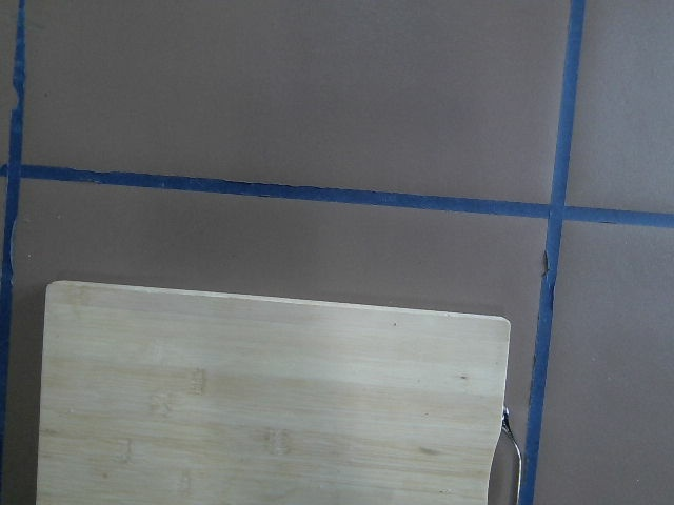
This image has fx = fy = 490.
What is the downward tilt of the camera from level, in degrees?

87 deg

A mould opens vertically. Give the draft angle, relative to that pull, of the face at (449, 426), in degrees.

89 deg

